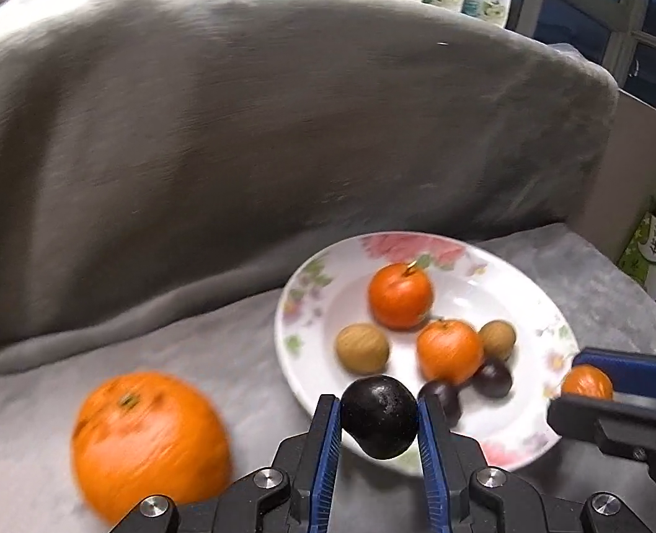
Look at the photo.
(1) How much is the distance from the spot at pixel [435, 145] to the spot at pixel [585, 165], in cm? A rough figure will do.
Solution: 22 centimeters
(2) Say the depth of the spot at pixel [219, 214]. (in cm) A rough figure will do.
Solution: 21 centimeters
(3) Could you estimate how far the spot at pixel [579, 363] is from the camera, in cm? A rough figure will do.
Solution: 13 centimeters
(4) Depth of the spot at pixel [585, 165] from the viewer, in cm? A rough figure will do.
Solution: 34 centimeters
(5) how far is the spot at pixel [219, 214] from the spot at pixel [517, 263] in real life
(in cm) A rough figure will do.
Solution: 25 centimeters
(6) Tell me whether the spot at pixel [517, 263] is closer to the camera than the spot at pixel [435, 145].
Solution: no
(7) Depth reading at the spot at pixel [572, 281], in cm? A rough figure will do.
Solution: 29 centimeters
(8) How far does the spot at pixel [258, 262] lie from the point of view of this shot, in cm? A rough figure will do.
Solution: 25 centimeters
